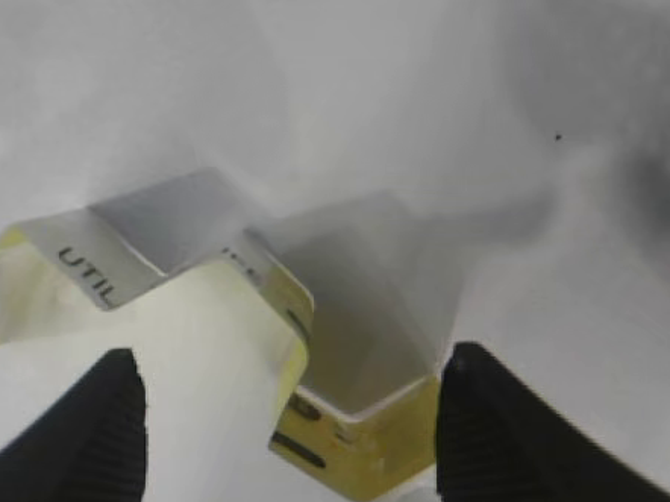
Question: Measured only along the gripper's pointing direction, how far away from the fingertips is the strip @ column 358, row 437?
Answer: 2.8cm

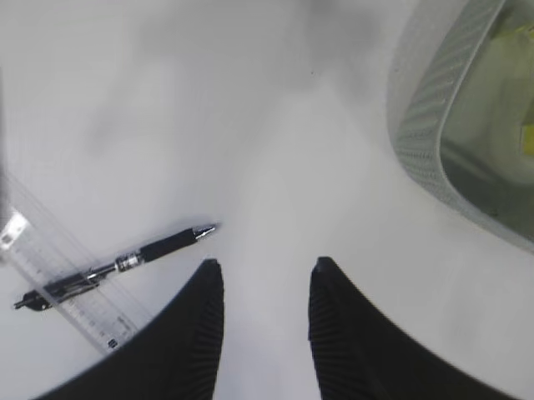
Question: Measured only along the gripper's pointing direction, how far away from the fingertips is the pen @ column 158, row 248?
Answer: 14.2cm

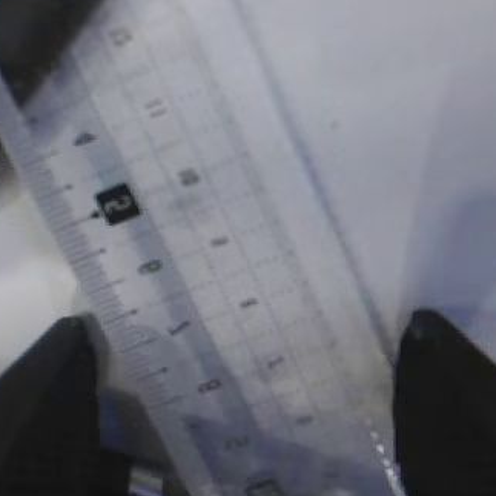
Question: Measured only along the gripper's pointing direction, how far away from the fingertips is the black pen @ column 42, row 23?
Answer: 0.8cm

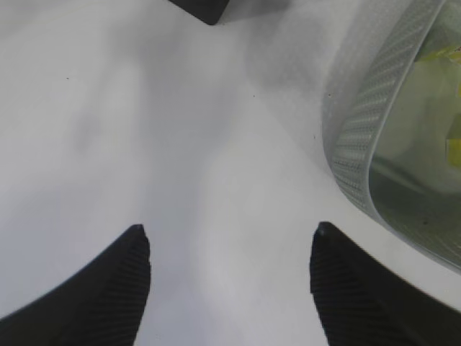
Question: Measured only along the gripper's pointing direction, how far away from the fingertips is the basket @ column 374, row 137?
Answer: 7.7cm

